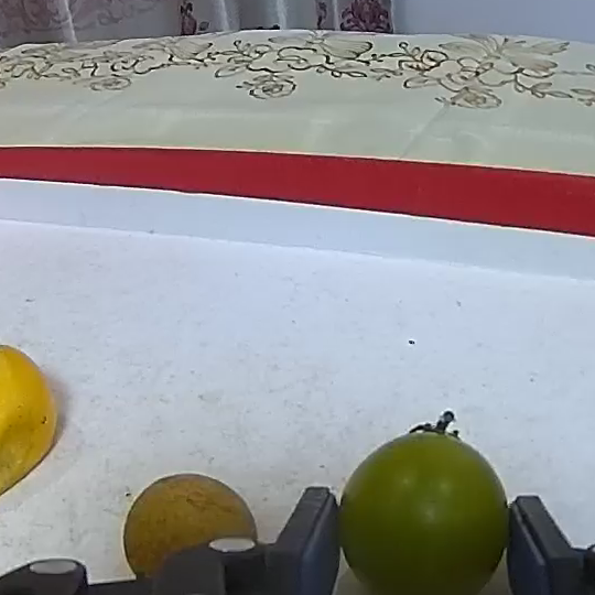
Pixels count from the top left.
Q: If the camera pans right, does the green tomato at column 424, row 506 leave the frame earlier or later than whatever is at the centre right now?
A: Later
Q: Going by the picture, should the green tomato at column 424, row 506 be shifted right or left to make it less off-centre?
A: Left
